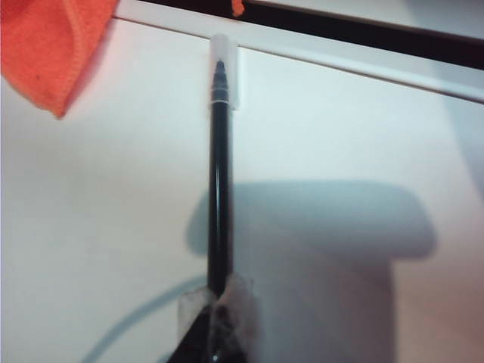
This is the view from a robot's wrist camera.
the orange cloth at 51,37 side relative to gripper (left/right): left
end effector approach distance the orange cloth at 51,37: 13.2 centimeters
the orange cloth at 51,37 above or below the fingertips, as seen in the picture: above
